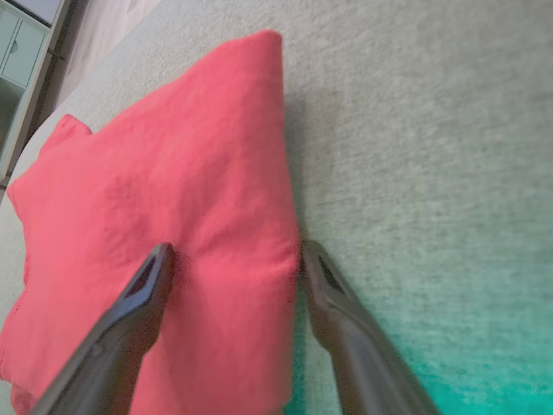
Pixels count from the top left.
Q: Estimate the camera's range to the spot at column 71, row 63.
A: 1905 millimetres.
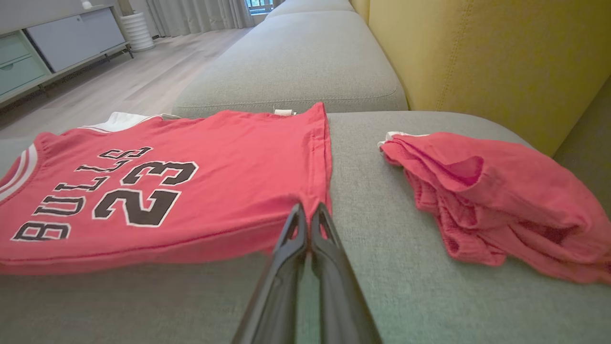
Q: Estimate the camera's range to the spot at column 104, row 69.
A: 2218 millimetres.
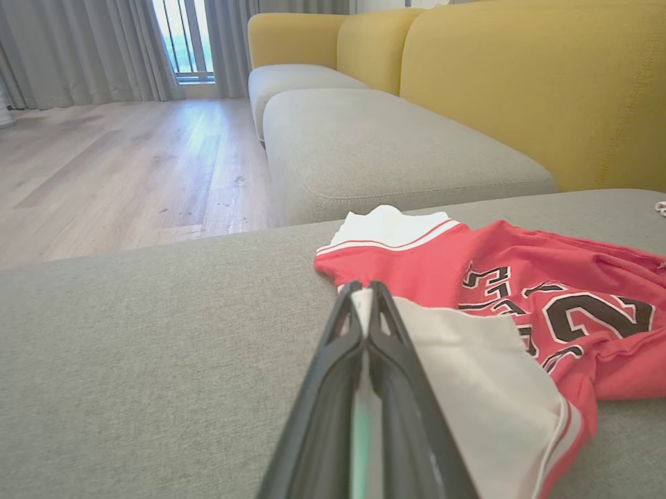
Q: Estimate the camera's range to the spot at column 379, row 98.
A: 1214 millimetres.
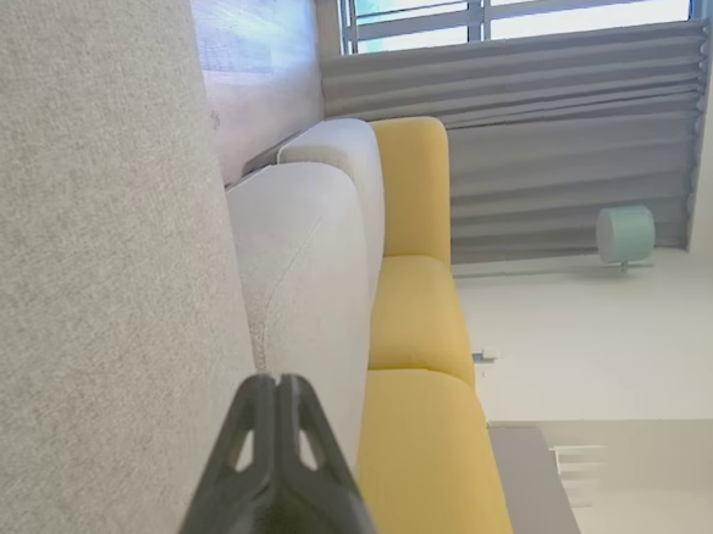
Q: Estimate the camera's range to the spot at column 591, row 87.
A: 3552 millimetres.
